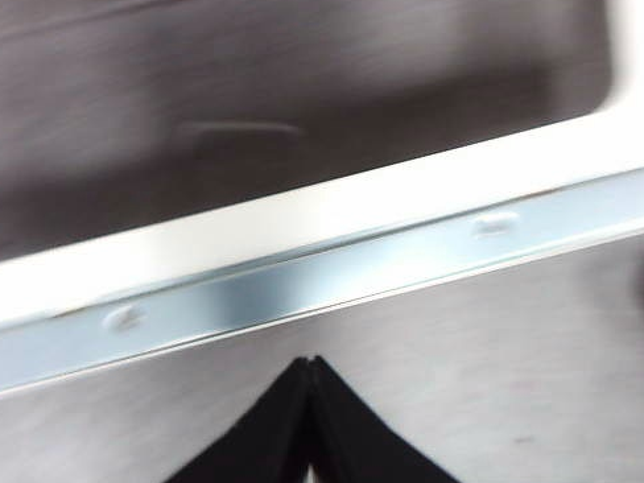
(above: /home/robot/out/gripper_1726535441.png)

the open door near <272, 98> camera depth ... 231 millimetres
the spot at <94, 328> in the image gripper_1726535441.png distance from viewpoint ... 193 millimetres
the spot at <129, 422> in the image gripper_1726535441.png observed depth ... 253 millimetres
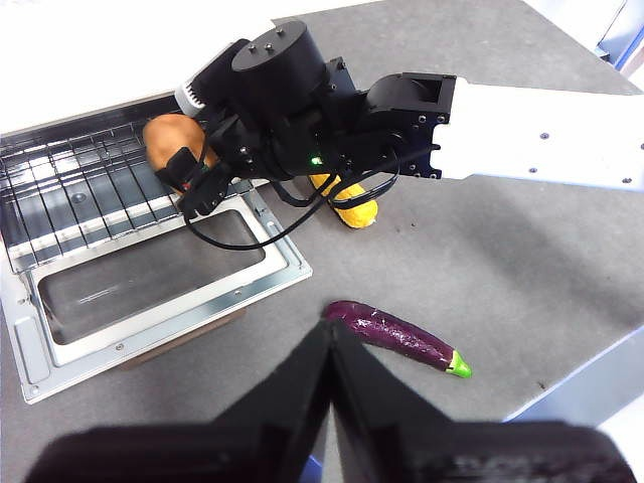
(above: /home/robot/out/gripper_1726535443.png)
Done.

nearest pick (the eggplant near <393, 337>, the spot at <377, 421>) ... The spot at <377, 421>
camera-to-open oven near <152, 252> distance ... 547 millimetres
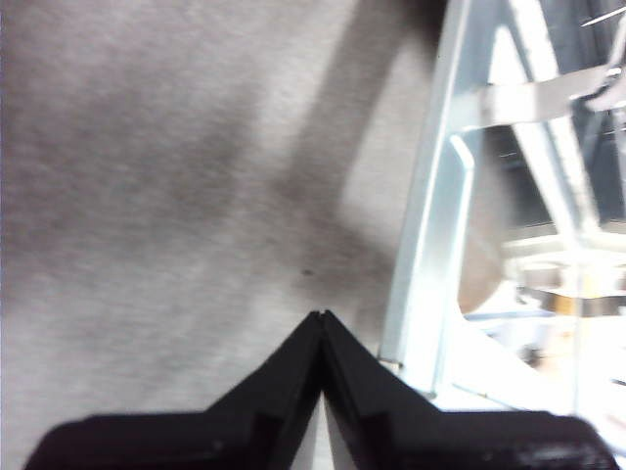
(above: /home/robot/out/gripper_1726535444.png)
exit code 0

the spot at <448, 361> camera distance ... 175 millimetres
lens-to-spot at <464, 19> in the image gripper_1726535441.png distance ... 232 millimetres
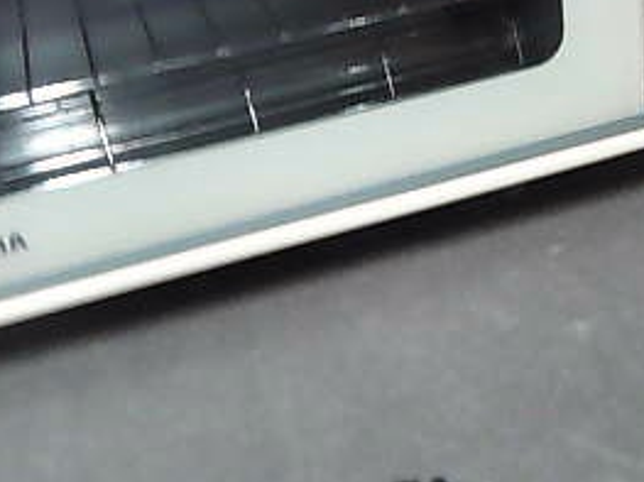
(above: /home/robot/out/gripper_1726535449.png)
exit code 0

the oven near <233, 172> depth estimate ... 391 millimetres
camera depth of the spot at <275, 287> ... 428 millimetres
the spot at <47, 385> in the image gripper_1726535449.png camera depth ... 398 millimetres
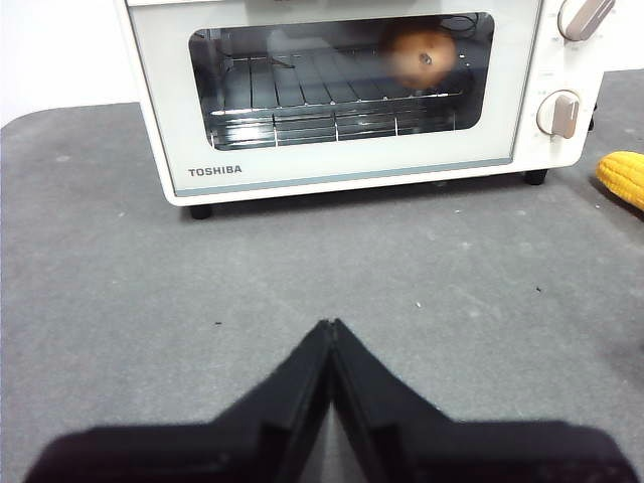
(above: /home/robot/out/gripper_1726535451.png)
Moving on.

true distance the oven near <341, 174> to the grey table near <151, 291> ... 176 millimetres
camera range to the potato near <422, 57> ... 346 millimetres
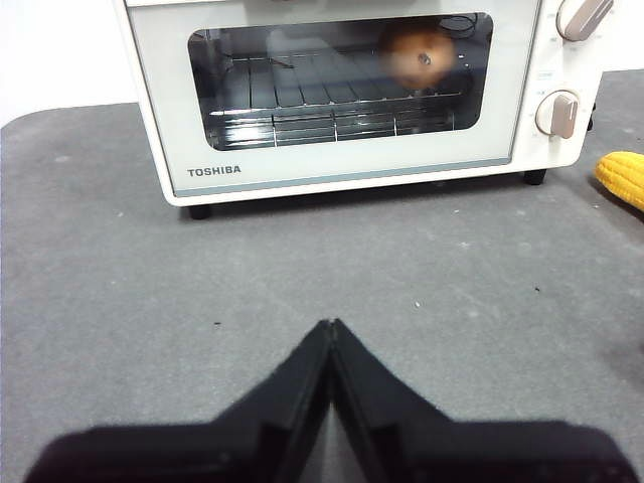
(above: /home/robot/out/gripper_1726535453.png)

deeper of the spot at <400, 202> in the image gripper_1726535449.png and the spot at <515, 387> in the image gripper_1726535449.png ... The spot at <400, 202> in the image gripper_1726535449.png
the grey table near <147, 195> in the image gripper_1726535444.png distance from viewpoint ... 127 millimetres
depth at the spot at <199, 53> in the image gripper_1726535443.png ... 448 millimetres
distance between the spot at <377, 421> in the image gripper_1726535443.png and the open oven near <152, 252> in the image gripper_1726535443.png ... 519 millimetres
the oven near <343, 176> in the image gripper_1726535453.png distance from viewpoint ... 387 millimetres
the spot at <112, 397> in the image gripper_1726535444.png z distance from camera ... 129 millimetres
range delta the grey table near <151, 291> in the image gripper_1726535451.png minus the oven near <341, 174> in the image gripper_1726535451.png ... -61 millimetres
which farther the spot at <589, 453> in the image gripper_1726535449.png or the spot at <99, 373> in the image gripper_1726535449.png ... The spot at <99, 373> in the image gripper_1726535449.png
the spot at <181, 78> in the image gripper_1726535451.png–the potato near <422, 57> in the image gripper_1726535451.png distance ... 178 millimetres
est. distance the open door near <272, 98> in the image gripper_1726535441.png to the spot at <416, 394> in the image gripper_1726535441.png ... 140 millimetres
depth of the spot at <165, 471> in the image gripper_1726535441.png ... 259 millimetres
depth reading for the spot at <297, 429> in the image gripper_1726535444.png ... 88 millimetres
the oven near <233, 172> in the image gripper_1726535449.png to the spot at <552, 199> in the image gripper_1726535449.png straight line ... 138 millimetres
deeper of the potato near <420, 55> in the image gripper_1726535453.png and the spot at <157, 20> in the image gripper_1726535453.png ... The potato near <420, 55> in the image gripper_1726535453.png
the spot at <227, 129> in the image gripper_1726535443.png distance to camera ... 378 millimetres
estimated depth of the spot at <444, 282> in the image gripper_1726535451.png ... 323 millimetres
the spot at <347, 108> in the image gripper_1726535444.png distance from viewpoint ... 185 millimetres
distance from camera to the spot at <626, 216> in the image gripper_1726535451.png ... 387 millimetres
